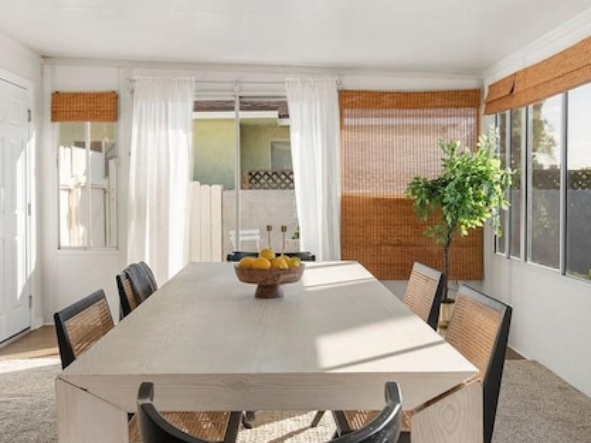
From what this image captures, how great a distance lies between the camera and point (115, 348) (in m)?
1.71

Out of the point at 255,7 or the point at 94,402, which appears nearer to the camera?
the point at 94,402

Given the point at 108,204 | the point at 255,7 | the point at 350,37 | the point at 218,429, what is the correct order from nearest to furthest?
the point at 218,429, the point at 255,7, the point at 350,37, the point at 108,204

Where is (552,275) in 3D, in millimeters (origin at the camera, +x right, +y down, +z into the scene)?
(1859, 389, 4617)

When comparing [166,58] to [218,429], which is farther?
[166,58]

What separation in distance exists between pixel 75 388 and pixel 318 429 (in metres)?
1.99

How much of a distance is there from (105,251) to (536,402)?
3.81 meters

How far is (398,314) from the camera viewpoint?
218cm

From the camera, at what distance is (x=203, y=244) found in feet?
19.6

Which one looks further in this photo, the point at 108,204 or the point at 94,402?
the point at 108,204

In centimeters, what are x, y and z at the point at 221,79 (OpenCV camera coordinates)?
(-70, -134, 583)

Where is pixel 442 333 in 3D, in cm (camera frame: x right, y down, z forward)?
(125, 95, 538)

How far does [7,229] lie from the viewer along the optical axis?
4976mm

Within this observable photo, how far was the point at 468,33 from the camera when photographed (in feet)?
15.2

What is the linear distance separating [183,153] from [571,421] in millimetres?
3711

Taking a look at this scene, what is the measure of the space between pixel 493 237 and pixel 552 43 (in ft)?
6.33

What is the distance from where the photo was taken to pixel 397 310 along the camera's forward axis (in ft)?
7.37

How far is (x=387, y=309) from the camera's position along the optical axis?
7.44 feet

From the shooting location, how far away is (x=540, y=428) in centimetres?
341

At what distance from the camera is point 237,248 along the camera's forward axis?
6.00 m

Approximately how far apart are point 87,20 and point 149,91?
53.1 inches

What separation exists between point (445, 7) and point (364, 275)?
1967 mm

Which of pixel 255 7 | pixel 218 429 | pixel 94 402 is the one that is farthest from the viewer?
pixel 255 7
